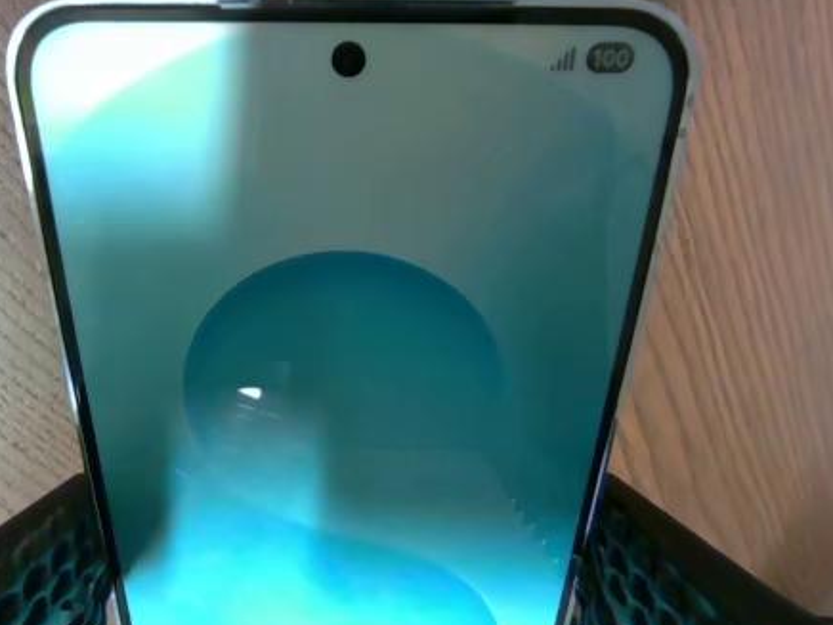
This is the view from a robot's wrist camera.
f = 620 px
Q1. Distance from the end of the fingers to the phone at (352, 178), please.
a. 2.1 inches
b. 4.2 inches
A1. a.

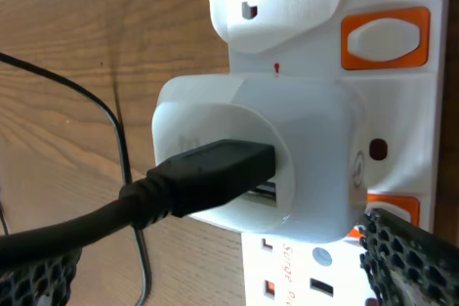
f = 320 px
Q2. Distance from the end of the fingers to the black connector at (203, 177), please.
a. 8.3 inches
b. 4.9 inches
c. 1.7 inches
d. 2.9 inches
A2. c.

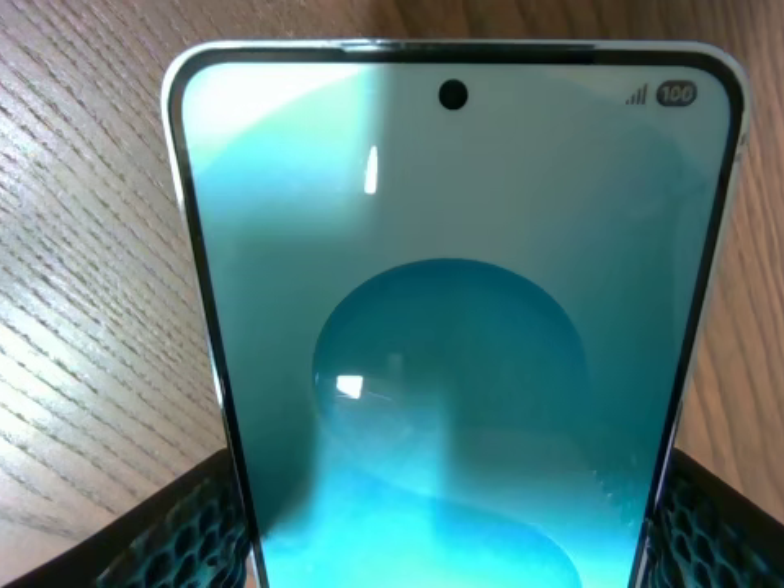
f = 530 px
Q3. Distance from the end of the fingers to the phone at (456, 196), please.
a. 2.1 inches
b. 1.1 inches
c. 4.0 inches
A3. a.

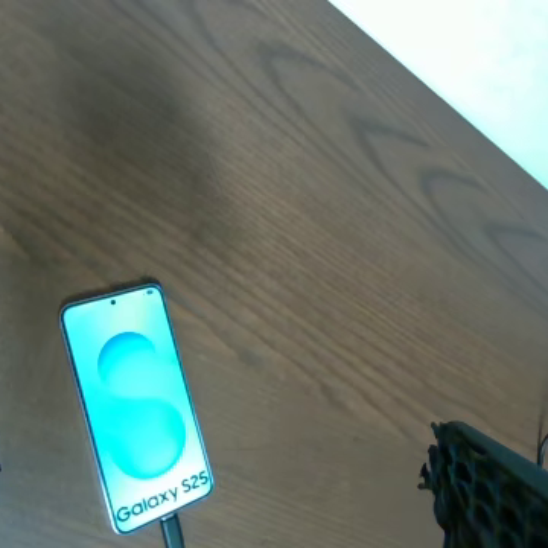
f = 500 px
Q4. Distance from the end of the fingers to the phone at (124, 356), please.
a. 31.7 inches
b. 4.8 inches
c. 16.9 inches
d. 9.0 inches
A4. d.

